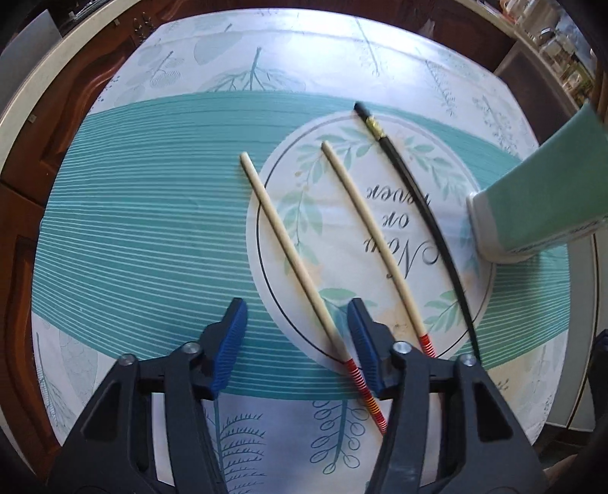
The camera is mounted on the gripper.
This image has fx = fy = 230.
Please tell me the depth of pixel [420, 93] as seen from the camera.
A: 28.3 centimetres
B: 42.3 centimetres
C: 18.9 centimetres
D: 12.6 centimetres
C

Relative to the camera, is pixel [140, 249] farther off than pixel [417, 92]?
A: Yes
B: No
B

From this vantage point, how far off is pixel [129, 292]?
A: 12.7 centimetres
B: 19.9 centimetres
A

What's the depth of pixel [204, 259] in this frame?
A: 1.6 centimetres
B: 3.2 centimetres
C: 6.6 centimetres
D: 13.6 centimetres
D

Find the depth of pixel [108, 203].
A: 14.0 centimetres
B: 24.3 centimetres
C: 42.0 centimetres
A

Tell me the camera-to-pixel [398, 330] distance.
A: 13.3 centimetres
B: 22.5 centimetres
A

